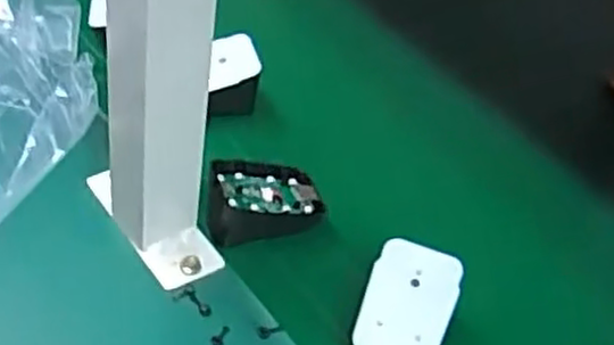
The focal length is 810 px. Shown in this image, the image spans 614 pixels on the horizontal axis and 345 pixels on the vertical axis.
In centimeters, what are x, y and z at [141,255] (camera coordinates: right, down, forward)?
(-9.3, 4.7, 45.1)

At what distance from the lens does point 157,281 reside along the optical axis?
1.454 ft

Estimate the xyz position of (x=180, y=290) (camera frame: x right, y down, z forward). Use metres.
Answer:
(-0.070, 0.065, 0.441)

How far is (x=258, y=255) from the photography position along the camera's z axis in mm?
472

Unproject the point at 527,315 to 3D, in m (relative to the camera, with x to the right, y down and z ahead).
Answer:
(0.124, 0.082, 0.470)

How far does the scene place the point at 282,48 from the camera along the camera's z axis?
1.933 ft

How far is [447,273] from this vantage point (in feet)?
1.44

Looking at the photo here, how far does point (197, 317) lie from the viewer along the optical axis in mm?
429

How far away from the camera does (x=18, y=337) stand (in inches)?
15.94

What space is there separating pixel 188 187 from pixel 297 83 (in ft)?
0.50

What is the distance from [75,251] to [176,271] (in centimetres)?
6.0

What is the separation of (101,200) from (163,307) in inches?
3.55

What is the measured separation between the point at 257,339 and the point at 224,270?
1.95 inches

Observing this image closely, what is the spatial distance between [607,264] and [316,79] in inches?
8.84

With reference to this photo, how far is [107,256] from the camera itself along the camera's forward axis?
1.479ft

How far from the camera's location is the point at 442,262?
1.446 feet

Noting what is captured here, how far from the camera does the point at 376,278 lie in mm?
437
